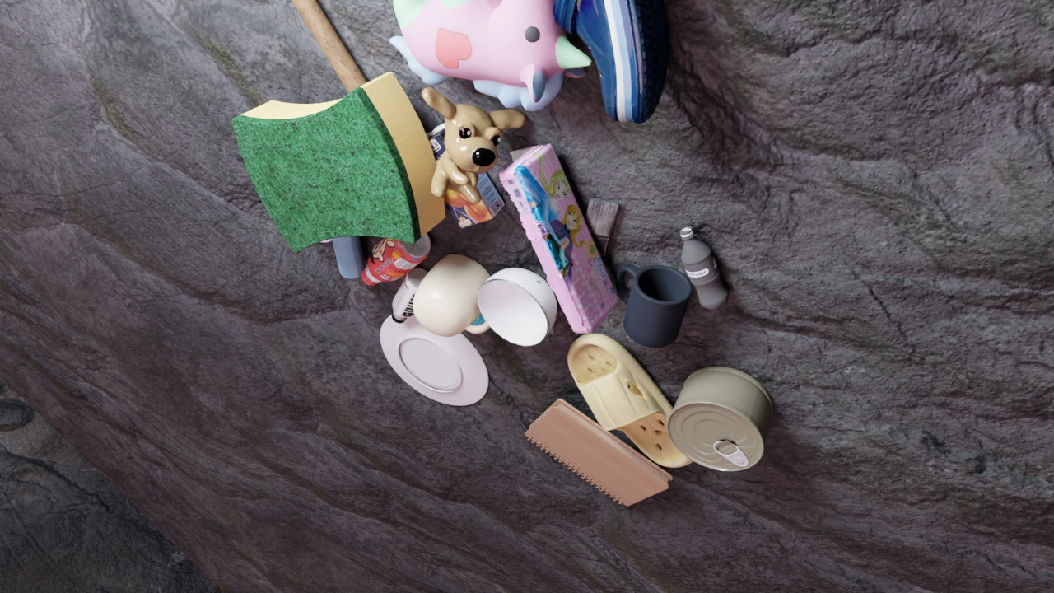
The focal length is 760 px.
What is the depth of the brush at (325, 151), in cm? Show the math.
Opposite edges: (255, 189), (430, 146)
Real size across the line of sight ≈ 23.3 cm
Size in pixels = √((430 - 255)² + (189 - 146)²) = 180 px
Depth = focal length × real size / size in pixels = 760 × 23.3 / 180 = 98.4 cm
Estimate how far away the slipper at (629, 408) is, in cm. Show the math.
Opposite edges: (577, 337), (676, 467)
Real size across the line of sight ≈ 23.6 cm
Size in pixels = √((676 - 577)² + (467 - 337)²) = 163 px
Depth = focal length × real size / size in pixels = 760 × 23.6 / 163 = 110.0 cm
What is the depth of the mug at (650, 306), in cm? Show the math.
Opposite edges: (654, 265), (654, 347)
Real size across the line of sight ≈ 10.5 cm
Size in pixels = 347 - 265 = 82 px
Depth = focal length × real size / size in pixels = 760 × 10.5 / 82 = 97.3 cm
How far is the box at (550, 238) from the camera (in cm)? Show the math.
Opposite edges: (519, 150), (601, 323)
Real size across the line of sight ≈ 23.9 cm
Size in pixels = √((601 - 519)² + (323 - 150)²) = 191 px
Depth = focal length × real size / size in pixels = 760 × 23.9 / 191 = 95.1 cm
